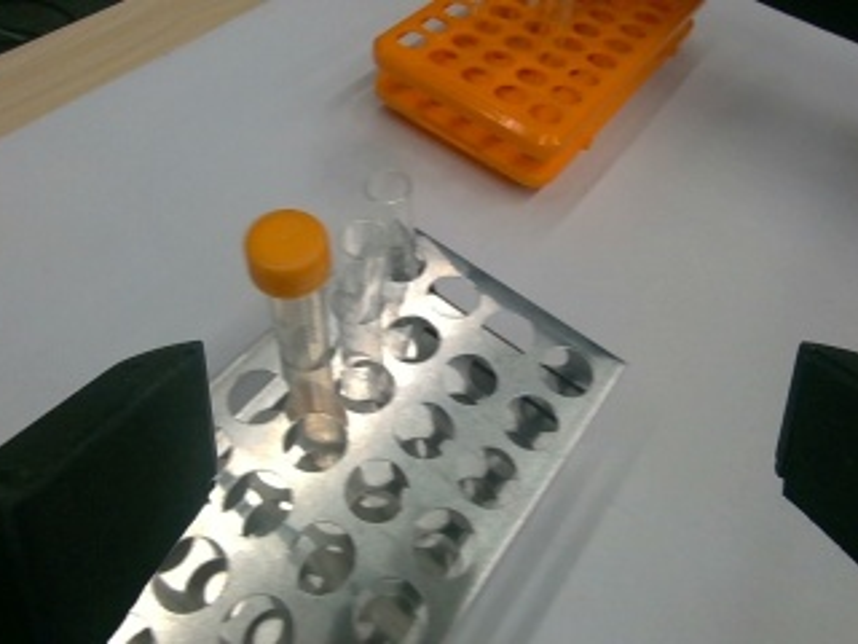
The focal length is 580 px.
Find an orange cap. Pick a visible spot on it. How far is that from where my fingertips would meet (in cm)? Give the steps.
Where the fingertips would meet: pixel (492, 360), depth ≈ 11.4 cm
Orange cap: pixel (285, 240), depth ≈ 14.3 cm
Ahead = object depth - fingertip depth = 14.3 - 11.4 = 2.9 cm
Right of the fingertips ≈ -4.8 cm
Down from the fingertips ≈ -2.8 cm
Distance = √(ahead² + right² + down²) = √(2.9² + (-4.8)² + (-2.8)²) = 6.3 cm
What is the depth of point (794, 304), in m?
0.322
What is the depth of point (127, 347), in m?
0.260
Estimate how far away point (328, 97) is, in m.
0.366
